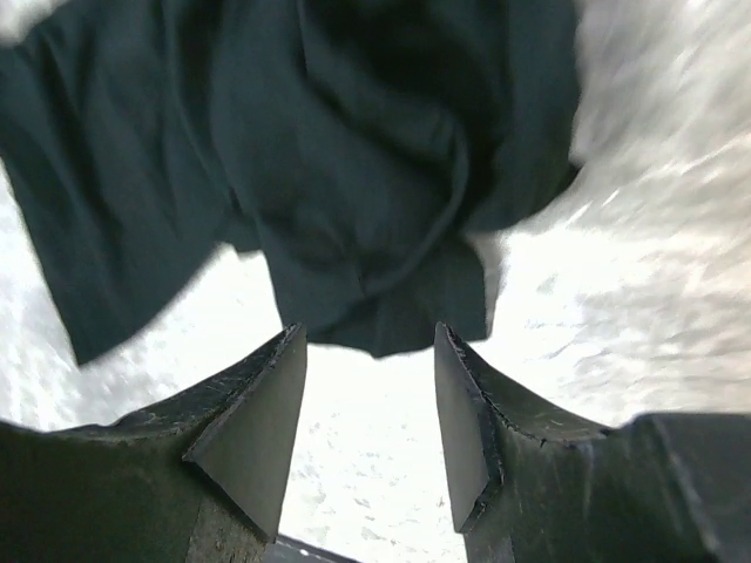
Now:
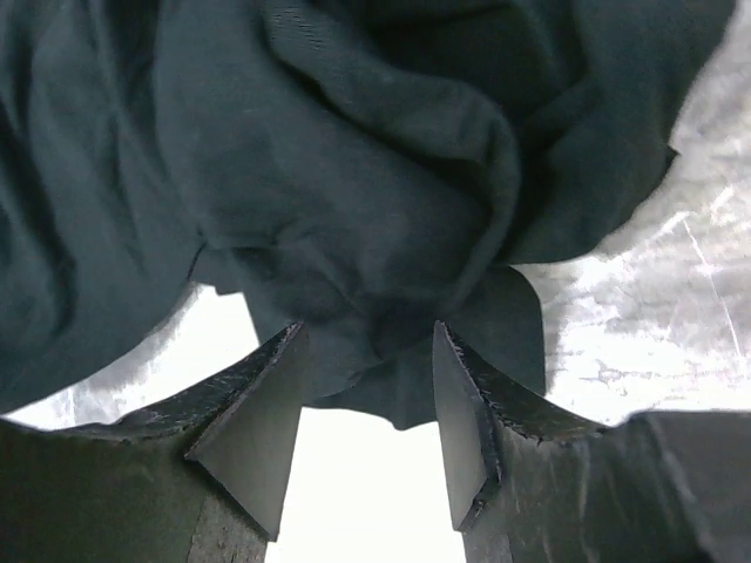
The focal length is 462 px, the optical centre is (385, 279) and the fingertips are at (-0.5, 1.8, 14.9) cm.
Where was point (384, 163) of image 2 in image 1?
[377, 157]
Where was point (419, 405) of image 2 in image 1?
[392, 338]
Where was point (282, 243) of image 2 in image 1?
[297, 211]
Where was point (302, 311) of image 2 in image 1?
[309, 262]
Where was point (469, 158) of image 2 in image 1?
[436, 158]
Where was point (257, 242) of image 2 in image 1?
[279, 210]
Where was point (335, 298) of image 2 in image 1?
[334, 253]
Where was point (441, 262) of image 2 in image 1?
[413, 229]
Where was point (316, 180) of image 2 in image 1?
[327, 167]
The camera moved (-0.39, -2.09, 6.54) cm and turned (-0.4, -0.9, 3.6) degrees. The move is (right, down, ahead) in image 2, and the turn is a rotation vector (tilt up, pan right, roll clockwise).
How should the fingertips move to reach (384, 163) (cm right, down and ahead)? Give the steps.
In image 1: (377, 157)
Lens distortion: small
Without the rotation = (377, 157) rotated by (0.4, 0.9, -3.6) degrees = (376, 154)
Disparity in y = 154 - 163 = -9 px, too small to triangulate
Depth by eye ≈ 15.2 cm
Right of the camera = (x - centre x) × depth / focal length = (384 - 385) × 15.2 / 462 = 0.0 cm
Down from the camera = (y - centre y) × depth / focal length = (163 - 279) × 15.2 / 462 = -3.8 cm
From the fingertips = (right, down, depth) - fingertips = (0.0, -3.8, 15.2) - (-0.5, 1.8, 14.9) = (0.5, -5.6, 0.3) cm
Between the fingers? no
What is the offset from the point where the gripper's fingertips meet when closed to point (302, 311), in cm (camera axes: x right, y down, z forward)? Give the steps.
In image 1: (309, 262)
Lens distortion: small
Without the rotation = (309, 262) rotated by (0.4, 0.9, -3.6) degrees = (315, 263)
Disparity in y = 263 - 311 = -48 px
Pixels from centre = 263 - 279 = -16 px
Depth = (focal length × move down - pixels from centre × move ahead) / disparity = (462 × (-2.09) - (-16) × 6.54) / (-48) = (-965.58 - (-104.64)) / (-48) = -860.94 / (-48) = 17.9 cm
Right of the camera = (x - centre x) × depth / focal length = (302 - 385) × 17.9 / 462 = -3.2 cm
Down from the camera = (y - centre y) × depth / focal length = (311 - 279) × 17.9 / 462 = 1.2 cm
From the fingertips = (right, down, depth) - fingertips = (-3.2, 1.2, 17.9) - (-0.5, 1.8, 14.9) = (-2.7, -0.6, 3.0) cm
Between the fingers? no
